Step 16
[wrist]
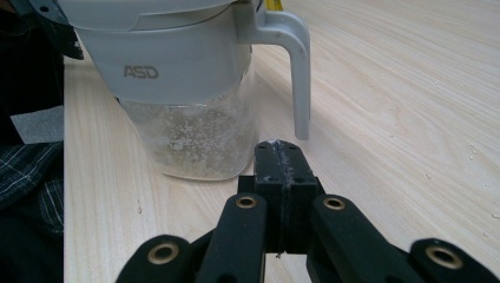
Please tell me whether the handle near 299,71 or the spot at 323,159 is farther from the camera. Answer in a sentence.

The farther one is the spot at 323,159.

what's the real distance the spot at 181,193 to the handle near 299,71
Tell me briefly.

10.6 cm

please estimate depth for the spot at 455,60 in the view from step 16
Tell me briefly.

About 24.4 cm from the camera.

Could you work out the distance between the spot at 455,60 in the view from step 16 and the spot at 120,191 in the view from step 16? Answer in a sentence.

It's about 31.5 cm.

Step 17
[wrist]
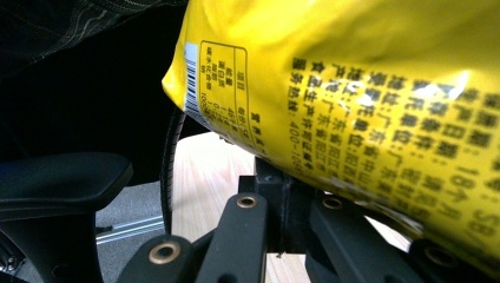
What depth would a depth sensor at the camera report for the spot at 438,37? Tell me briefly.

Roughly 4.6 cm.

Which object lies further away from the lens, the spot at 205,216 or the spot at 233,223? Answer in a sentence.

That's the spot at 205,216.

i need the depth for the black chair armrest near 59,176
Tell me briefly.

Maybe 28.5 cm.

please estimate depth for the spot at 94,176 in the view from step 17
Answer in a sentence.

The spot at 94,176 in the view from step 17 sits about 28.1 cm away.

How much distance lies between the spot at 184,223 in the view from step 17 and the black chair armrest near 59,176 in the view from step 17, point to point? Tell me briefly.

About 15.6 cm.

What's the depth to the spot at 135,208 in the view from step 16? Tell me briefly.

Somewhere near 16.3 cm.

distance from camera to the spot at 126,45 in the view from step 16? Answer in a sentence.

Its depth is about 10.1 cm.

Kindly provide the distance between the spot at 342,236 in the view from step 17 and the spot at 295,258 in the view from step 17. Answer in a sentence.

They're about 16.4 cm apart.

